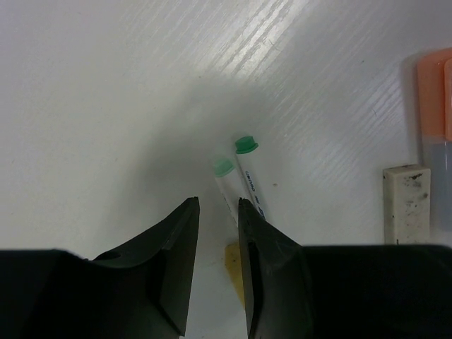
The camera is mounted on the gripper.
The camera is 15.3 centimetres above the work surface.
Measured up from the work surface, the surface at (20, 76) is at 0.0 centimetres.
